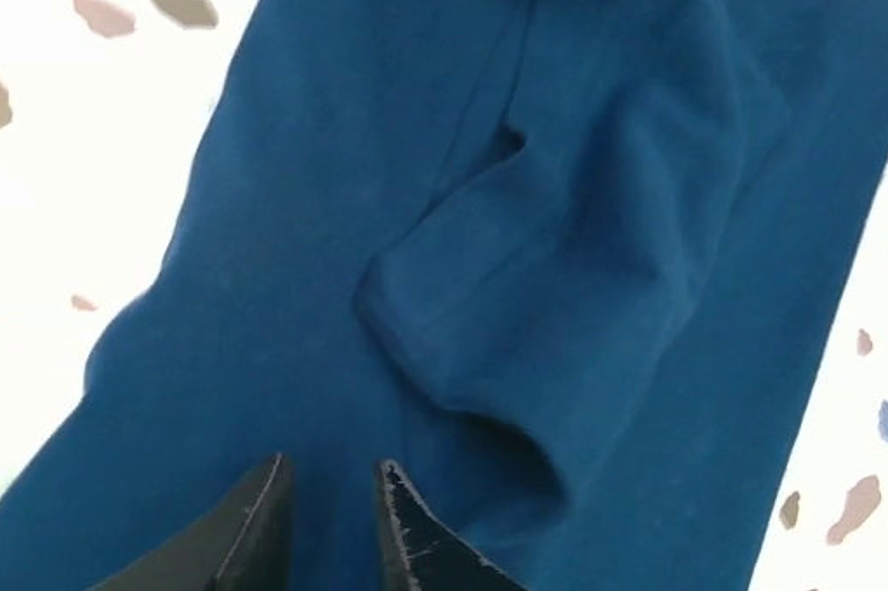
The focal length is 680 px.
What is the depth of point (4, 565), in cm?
15.7
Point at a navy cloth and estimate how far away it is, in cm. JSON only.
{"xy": [520, 223], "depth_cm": 18.9}
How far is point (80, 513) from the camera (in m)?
0.163
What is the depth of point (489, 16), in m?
0.197
